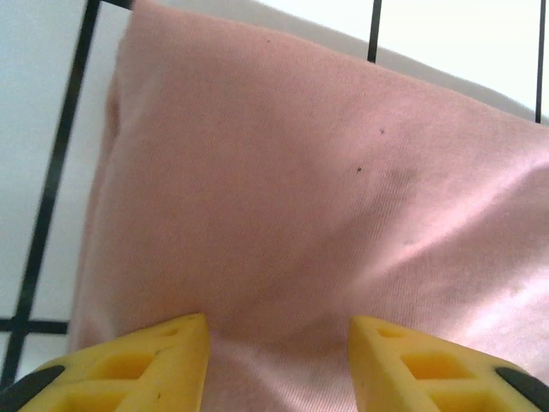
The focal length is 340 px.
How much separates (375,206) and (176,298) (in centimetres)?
6.9

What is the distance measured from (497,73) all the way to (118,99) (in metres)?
0.168

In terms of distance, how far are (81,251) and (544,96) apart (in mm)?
218

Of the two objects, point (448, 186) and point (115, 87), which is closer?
point (115, 87)

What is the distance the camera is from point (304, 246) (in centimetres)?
10.5

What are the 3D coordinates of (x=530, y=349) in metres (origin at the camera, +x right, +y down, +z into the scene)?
(0.105, 0.058, 0.137)

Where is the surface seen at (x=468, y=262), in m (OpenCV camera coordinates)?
(0.073, 0.020, 0.126)

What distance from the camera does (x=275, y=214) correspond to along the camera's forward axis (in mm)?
103

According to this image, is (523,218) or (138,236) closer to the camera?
(138,236)

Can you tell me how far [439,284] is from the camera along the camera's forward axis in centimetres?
12.0

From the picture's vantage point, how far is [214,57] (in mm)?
100

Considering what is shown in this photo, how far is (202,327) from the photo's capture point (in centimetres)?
8.7

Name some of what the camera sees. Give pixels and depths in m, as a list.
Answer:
- pink cloth (300,189): 0.106 m

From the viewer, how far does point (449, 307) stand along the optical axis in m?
0.121

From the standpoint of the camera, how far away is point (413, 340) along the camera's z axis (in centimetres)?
7.5

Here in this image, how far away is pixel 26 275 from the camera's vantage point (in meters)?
0.093

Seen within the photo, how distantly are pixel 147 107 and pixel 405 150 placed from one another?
85 mm
